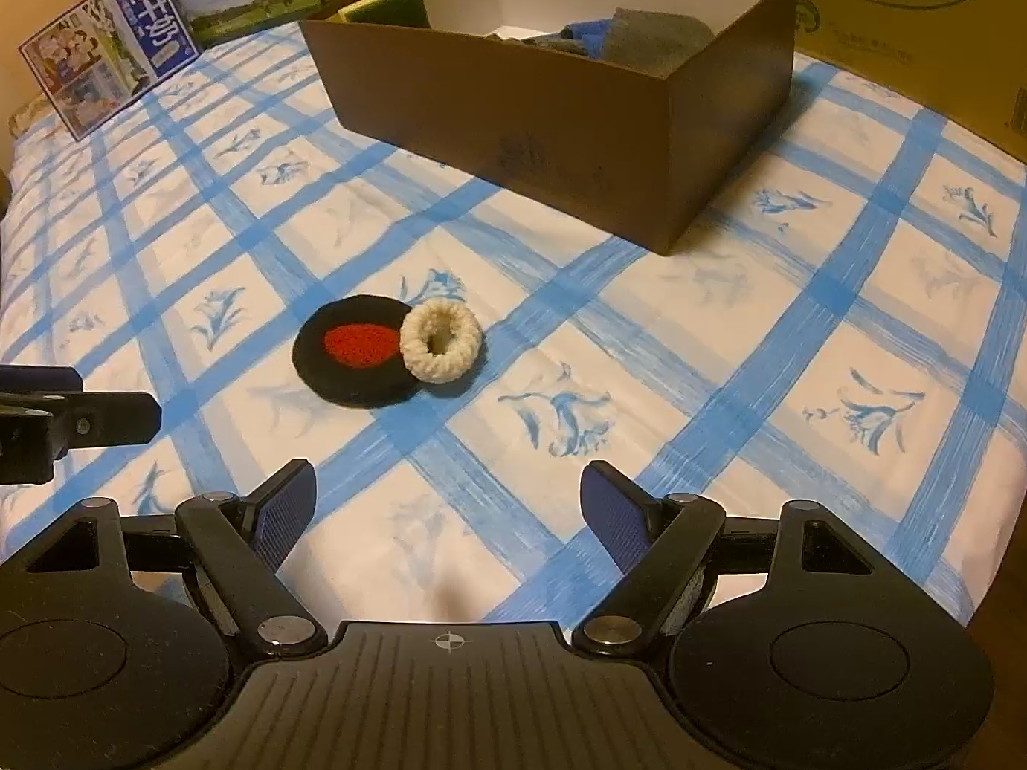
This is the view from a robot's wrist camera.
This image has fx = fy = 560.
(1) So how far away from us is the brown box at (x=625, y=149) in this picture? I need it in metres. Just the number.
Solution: 0.273
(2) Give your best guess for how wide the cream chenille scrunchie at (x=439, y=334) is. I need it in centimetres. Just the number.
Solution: 4.2
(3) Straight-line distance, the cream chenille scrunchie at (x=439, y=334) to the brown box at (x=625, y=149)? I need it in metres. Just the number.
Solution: 0.140
